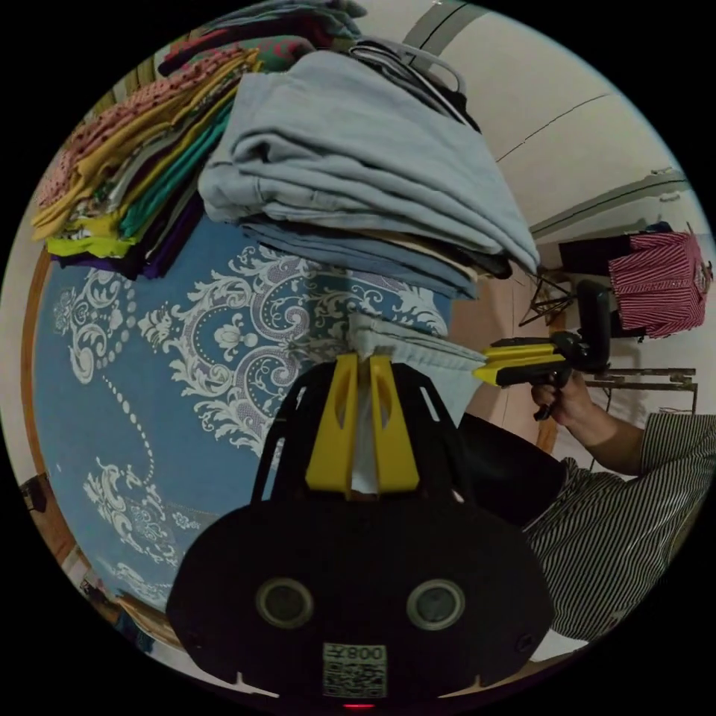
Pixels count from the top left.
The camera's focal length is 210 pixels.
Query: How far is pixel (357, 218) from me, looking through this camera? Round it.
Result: Pixel (357, 218) sits about 20 cm away.
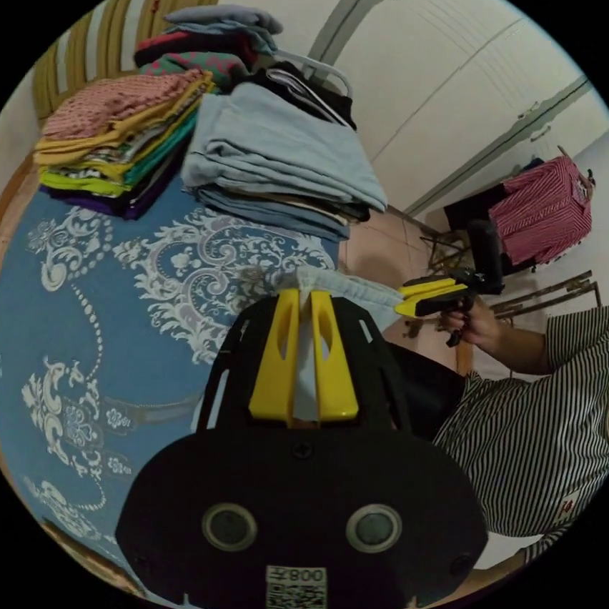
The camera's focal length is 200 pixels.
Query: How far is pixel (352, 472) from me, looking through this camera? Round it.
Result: Pixel (352, 472) sits about 4 cm away.
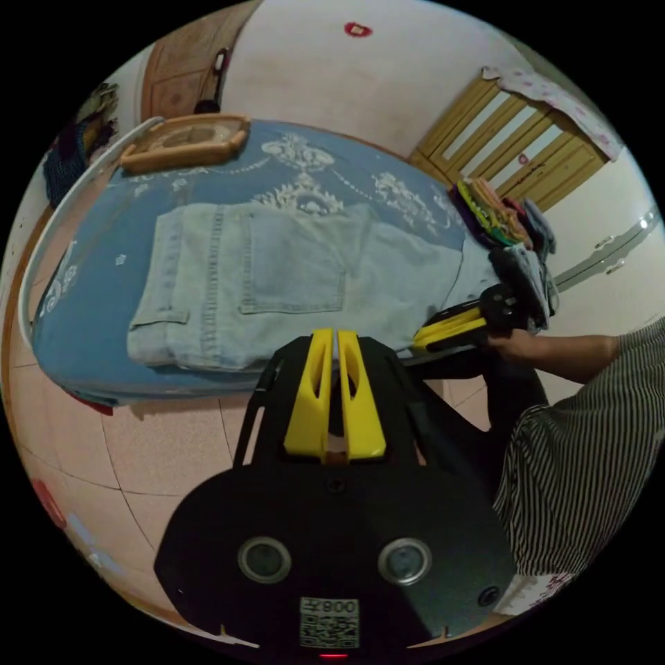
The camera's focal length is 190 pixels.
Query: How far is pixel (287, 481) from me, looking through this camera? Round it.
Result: Pixel (287, 481) sits about 5 cm away.
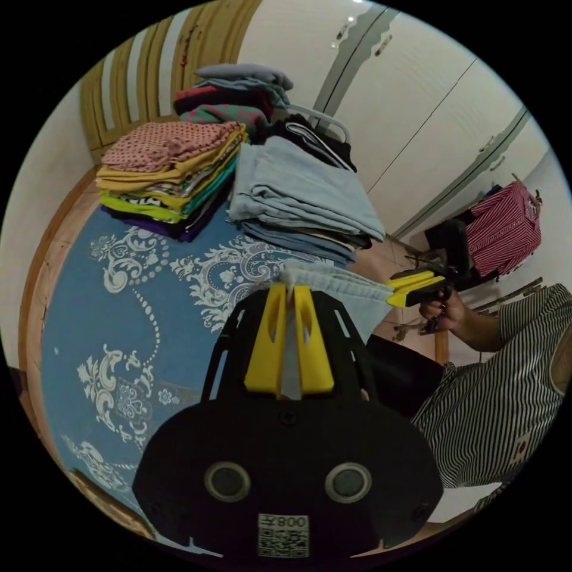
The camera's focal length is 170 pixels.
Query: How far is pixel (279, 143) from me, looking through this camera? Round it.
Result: Pixel (279, 143) sits about 42 cm away.
